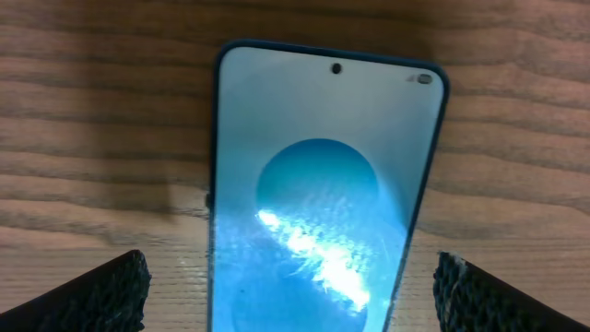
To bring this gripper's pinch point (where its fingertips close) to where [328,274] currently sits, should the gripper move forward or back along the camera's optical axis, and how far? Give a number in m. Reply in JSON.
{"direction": "forward", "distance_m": 0.024}

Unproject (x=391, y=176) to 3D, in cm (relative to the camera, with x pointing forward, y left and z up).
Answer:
(10.9, -3.4, -0.4)

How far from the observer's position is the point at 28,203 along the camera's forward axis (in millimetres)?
113

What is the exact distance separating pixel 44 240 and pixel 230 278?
76mm

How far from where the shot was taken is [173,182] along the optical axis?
114 millimetres

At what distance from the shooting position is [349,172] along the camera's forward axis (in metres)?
0.11

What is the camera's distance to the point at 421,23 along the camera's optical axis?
0.10 metres

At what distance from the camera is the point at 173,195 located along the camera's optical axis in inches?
4.54

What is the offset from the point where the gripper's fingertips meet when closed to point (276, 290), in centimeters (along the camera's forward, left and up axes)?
(2.6, 0.8, -1.7)

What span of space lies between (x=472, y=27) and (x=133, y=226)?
0.477ft

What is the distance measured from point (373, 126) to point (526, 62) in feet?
0.20

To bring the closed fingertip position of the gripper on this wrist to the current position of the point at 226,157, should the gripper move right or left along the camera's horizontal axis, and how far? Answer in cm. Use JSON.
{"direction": "left", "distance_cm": 2.4}

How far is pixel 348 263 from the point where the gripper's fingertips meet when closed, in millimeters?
31

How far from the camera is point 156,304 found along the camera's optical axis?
0.13 metres

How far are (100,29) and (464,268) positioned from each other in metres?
0.14

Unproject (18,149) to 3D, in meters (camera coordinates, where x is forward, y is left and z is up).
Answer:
(0.107, 0.101, 0.006)

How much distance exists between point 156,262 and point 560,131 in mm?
169

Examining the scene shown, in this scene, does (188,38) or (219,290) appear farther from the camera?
(219,290)

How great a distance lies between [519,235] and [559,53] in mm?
73

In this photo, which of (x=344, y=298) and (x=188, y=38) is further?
(x=344, y=298)

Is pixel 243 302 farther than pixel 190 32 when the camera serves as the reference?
Yes

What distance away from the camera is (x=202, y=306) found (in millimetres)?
131

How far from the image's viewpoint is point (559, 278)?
0.14 metres

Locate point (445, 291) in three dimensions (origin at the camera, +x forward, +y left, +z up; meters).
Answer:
(0.095, -0.048, -0.040)

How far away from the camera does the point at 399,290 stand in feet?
0.44
